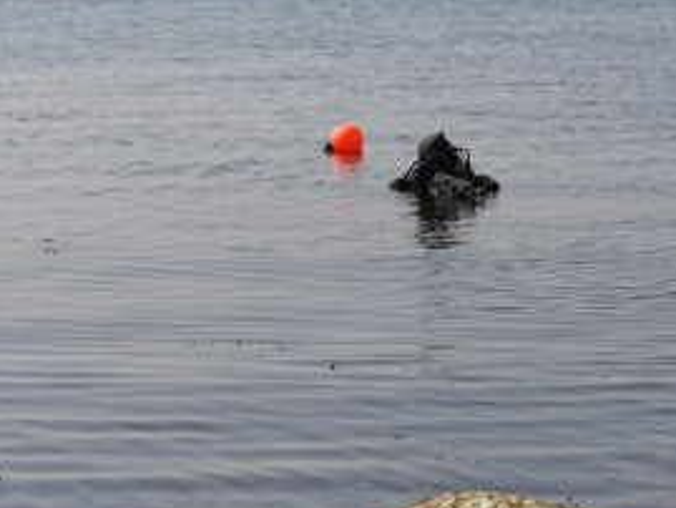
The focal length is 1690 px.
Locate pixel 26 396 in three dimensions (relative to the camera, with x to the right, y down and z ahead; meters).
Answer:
(-2.11, 0.96, 11.57)

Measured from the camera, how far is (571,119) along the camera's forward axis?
111 ft

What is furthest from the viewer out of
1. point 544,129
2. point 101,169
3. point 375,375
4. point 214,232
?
point 544,129

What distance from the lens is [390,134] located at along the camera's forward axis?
31680 millimetres

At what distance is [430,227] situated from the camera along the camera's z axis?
20.3 metres

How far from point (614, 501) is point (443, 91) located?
32329 mm

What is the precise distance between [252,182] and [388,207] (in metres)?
3.46

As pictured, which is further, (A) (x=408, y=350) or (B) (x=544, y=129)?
(B) (x=544, y=129)

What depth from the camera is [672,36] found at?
64.5 metres

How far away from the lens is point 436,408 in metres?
11.2

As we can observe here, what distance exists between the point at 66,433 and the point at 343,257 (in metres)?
7.99

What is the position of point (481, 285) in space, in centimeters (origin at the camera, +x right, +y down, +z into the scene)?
(138, 30, 1635)

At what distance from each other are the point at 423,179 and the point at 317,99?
54.5ft

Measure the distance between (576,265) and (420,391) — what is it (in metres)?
6.14

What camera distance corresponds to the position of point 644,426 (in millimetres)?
10628

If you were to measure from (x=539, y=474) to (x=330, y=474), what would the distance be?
117 cm

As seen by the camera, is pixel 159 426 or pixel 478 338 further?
pixel 478 338

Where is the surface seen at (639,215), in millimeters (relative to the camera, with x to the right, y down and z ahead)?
(3794, -490, 21255)

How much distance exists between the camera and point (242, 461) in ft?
32.5

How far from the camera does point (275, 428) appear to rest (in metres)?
10.7

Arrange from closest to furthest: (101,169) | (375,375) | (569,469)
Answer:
(569,469) → (375,375) → (101,169)

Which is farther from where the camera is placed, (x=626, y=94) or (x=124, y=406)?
(x=626, y=94)

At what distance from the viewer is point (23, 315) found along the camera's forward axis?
48.1ft
